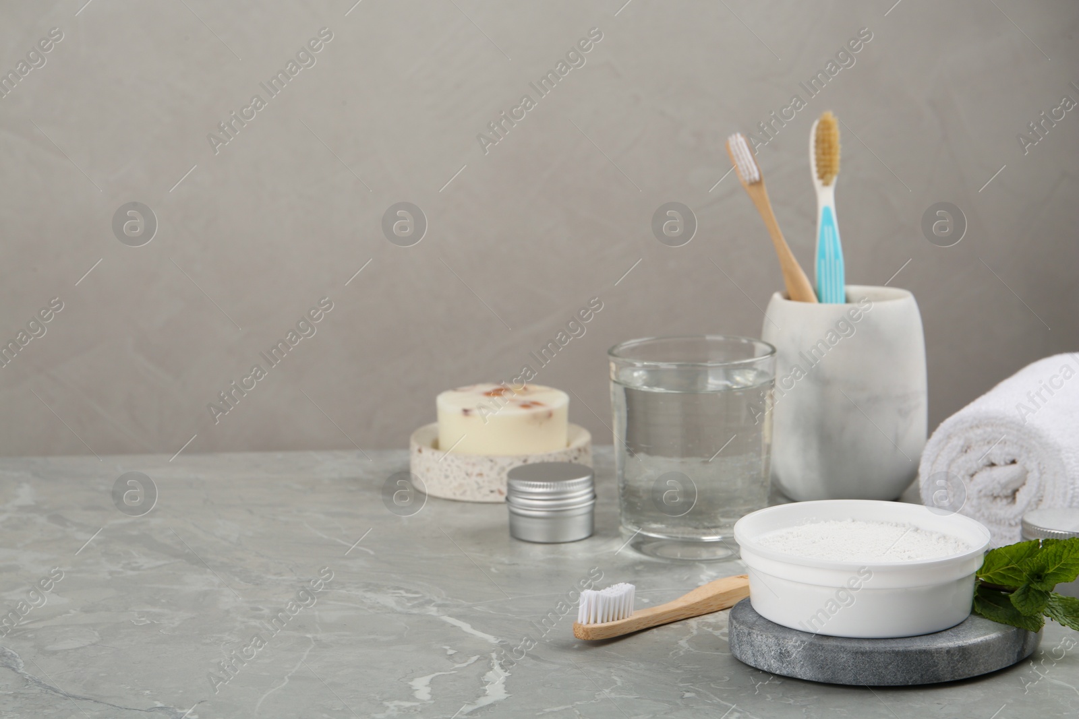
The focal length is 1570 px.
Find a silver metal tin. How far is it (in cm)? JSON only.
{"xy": [550, 501], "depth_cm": 74.6}
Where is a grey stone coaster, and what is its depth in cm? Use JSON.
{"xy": [879, 653], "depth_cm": 58.7}
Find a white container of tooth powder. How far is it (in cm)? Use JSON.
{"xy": [861, 566], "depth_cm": 58.6}
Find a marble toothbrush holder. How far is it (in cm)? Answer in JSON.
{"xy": [847, 395], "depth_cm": 76.3}
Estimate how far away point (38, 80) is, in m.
1.008
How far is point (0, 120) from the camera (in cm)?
100.9
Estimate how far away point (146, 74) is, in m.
1.015
